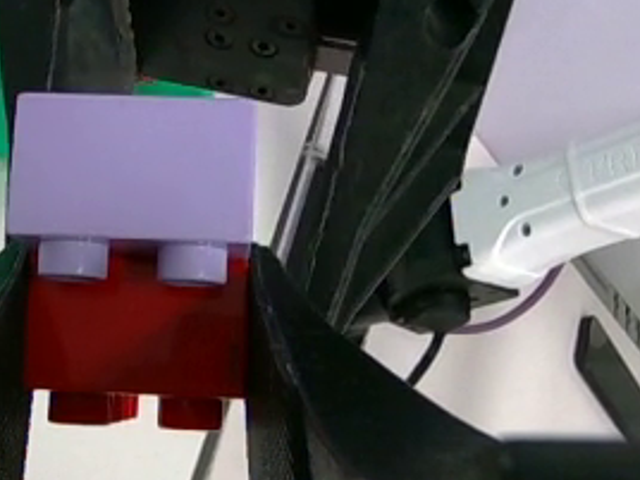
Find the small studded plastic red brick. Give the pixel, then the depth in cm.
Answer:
[134,347], 12.7 cm

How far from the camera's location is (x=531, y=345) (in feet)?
3.09

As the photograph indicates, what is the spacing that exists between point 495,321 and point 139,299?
75.6cm

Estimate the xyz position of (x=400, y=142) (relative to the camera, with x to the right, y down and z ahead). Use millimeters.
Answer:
(13, -17, 162)

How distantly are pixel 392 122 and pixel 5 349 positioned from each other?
7.7cm

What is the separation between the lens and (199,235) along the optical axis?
0.398 ft

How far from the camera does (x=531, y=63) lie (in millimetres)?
850

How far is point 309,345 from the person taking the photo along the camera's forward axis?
0.10 meters

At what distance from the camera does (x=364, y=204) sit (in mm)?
171

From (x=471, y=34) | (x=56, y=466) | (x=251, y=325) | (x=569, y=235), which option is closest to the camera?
(x=251, y=325)

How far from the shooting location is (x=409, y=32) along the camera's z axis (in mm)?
148

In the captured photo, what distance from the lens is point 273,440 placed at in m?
0.09

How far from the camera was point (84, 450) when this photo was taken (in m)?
0.49

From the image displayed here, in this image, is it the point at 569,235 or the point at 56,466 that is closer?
the point at 56,466

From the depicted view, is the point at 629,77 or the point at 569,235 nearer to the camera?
the point at 569,235

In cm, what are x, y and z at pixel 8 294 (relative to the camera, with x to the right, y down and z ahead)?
(-4.0, 0.7, 11.7)

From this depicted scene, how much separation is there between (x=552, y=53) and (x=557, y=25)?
0.105 feet

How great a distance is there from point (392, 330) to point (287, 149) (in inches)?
6.59
